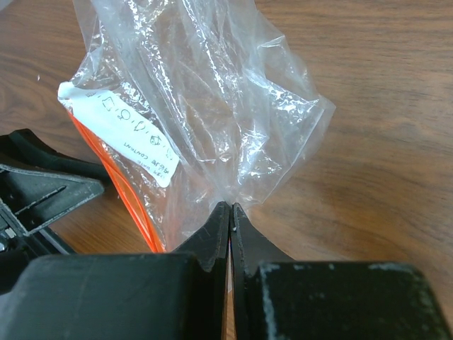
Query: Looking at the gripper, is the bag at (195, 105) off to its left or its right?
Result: left
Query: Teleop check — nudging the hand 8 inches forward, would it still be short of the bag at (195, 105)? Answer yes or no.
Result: No
